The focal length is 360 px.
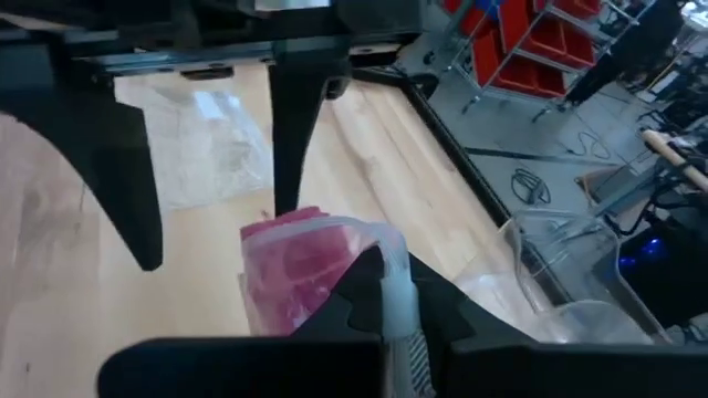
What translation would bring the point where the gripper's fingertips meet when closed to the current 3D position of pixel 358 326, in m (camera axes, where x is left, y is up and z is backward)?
(0.010, -0.003, 0.048)

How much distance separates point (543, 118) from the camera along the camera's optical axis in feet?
11.759

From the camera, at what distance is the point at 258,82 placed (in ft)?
1.511

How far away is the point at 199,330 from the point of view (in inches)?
9.59

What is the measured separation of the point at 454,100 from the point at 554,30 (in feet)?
2.852

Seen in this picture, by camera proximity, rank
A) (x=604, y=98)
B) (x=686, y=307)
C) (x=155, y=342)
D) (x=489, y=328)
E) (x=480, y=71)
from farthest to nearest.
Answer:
(x=604, y=98), (x=480, y=71), (x=686, y=307), (x=489, y=328), (x=155, y=342)

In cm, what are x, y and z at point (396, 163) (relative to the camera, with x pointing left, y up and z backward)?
(-5.6, 4.9, -47.9)

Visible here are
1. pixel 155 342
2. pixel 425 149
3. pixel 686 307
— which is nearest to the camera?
pixel 155 342

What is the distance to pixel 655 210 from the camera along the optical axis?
2289 mm

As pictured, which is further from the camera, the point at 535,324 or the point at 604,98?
the point at 604,98

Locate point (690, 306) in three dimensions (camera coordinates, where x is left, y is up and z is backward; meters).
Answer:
(-1.845, -0.586, -1.945)

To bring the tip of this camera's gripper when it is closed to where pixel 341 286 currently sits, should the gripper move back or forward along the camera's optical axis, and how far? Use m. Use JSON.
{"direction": "back", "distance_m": 0.032}

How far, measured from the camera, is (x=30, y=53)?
113 mm

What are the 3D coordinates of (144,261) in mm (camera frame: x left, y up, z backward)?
(87, -25, -147)

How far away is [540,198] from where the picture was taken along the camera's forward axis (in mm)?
2525

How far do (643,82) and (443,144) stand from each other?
4709mm

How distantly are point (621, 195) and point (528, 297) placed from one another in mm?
2618

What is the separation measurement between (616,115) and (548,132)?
6.104 ft

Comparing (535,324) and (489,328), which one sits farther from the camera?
(535,324)

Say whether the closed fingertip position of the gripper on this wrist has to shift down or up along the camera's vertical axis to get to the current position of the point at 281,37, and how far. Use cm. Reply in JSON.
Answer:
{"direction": "up", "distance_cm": 7.6}

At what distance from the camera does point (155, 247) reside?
0.149 meters

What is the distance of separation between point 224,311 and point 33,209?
0.149m

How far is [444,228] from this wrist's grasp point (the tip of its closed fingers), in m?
0.338

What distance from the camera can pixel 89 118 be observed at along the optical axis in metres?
0.129

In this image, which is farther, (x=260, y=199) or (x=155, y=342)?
(x=260, y=199)

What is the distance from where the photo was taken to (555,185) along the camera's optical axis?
276.8 cm

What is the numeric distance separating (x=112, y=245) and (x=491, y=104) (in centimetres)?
346.5
